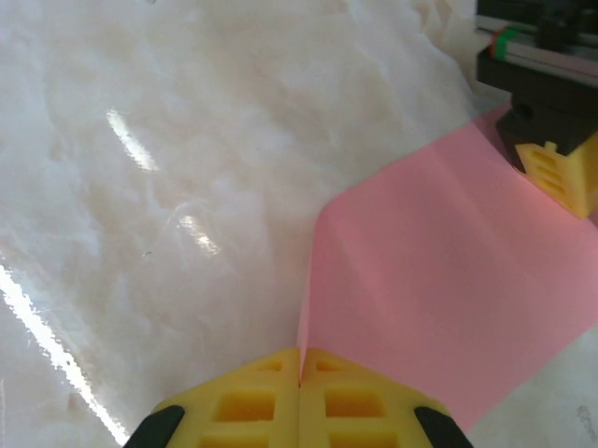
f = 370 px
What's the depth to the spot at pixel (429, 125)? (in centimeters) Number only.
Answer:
15
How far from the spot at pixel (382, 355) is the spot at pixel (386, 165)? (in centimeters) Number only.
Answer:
7
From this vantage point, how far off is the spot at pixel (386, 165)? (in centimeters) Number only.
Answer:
14
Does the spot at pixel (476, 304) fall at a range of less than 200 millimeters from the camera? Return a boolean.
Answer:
true
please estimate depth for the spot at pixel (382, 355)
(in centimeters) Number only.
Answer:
13
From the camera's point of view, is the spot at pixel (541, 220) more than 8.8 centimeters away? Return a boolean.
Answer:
true
